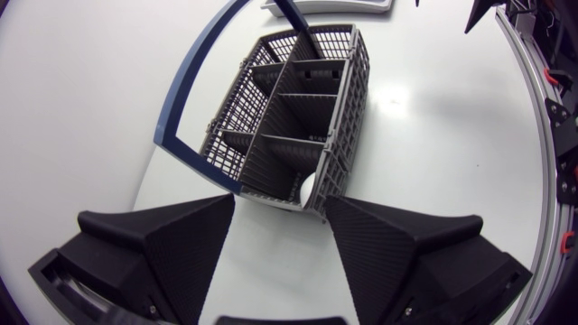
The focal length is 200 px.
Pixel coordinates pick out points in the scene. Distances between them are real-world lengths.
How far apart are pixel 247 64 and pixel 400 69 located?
9.64 inches

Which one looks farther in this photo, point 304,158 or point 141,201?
point 141,201

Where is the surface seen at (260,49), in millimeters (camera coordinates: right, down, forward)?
(-30, -146, 279)

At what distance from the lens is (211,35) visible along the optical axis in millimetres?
126

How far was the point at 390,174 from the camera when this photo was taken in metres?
0.230

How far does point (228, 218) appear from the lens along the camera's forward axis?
0.095 meters

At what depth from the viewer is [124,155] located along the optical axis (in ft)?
1.524

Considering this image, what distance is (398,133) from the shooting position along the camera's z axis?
24.4 cm

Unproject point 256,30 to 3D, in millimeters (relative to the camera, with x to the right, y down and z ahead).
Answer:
(-74, -353, 542)

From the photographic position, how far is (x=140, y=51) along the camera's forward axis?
447 millimetres

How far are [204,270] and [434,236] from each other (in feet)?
0.268

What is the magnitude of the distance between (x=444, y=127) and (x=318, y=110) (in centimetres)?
18.3

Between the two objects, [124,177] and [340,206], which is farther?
[124,177]

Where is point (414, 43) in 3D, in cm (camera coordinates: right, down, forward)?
(24.7, -19.1, 28.1)

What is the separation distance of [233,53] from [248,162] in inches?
17.92

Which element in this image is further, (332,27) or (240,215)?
(240,215)

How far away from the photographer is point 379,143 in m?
0.253

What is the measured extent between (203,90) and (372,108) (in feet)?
1.440

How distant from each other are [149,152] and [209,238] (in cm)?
59.4

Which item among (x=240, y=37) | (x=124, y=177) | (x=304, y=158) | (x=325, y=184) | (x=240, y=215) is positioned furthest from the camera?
(x=240, y=37)

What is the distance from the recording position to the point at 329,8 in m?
0.402

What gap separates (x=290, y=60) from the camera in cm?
22.9

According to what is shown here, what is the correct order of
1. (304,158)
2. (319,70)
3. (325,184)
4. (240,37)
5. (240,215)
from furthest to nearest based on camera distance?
(240,37) → (240,215) → (319,70) → (304,158) → (325,184)
